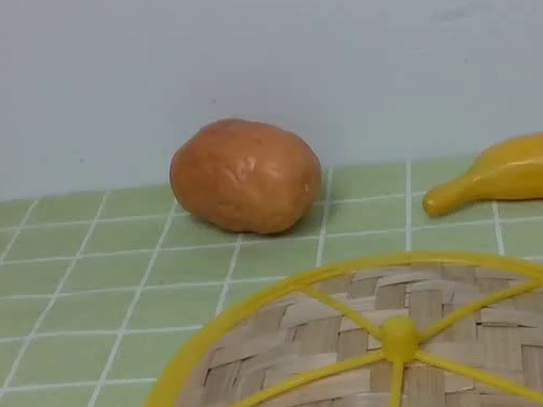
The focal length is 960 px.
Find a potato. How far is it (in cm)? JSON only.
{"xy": [246, 167], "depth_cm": 51.2}
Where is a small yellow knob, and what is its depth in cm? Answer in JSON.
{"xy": [398, 327], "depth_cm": 37.5}
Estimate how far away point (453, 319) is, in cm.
39.5
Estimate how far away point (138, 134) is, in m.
0.600
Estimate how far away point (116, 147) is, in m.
0.606
